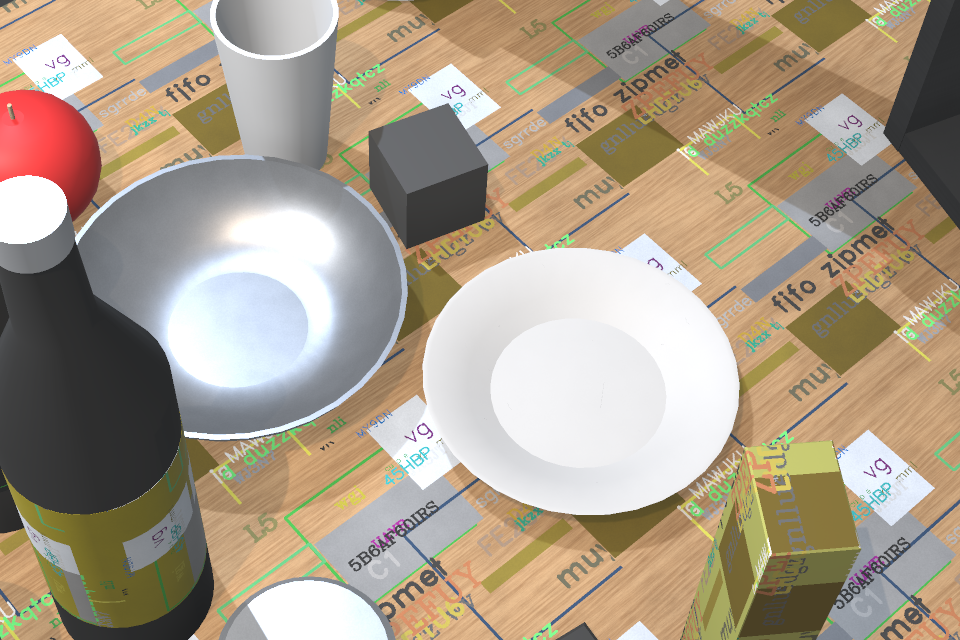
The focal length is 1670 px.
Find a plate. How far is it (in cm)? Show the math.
Location: (580, 381)
Endpoints: (423, 381), (738, 381)
Size in pixels = 738 - 423 = 315 px
True size: about 16.6 cm
Distance from the camera = focal length * true size / size in pixels = 1670 * 16.6 / 315 = 88.0 cm
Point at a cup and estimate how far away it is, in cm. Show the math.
Location: (281, 85)
Endpoints: (227, 85), (332, 85)
Size in pixels = 332 - 227 = 105 px
True size: about 5.7 cm
Distance from the camera = focal length * true size / size in pixels = 1670 * 5.7 / 105 = 90.7 cm
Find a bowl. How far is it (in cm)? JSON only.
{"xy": [251, 288], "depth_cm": 92.4}
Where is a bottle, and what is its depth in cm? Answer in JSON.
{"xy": [93, 439], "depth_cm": 64.4}
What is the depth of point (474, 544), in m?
0.844
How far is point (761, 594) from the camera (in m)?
0.659
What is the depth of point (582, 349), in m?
0.909
